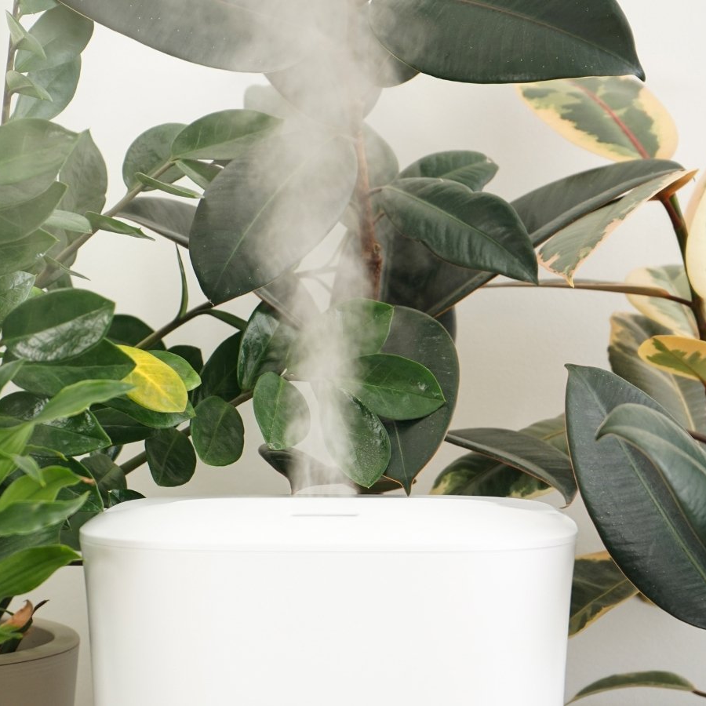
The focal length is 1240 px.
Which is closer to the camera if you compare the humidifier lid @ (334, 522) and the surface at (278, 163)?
the humidifier lid @ (334, 522)
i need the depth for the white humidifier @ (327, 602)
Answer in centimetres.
59.3 cm
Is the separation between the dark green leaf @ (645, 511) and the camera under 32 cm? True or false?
false
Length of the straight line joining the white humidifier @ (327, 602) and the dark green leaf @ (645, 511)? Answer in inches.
7.5 in
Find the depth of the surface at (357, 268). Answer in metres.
0.816 m
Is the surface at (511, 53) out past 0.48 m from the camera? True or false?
true
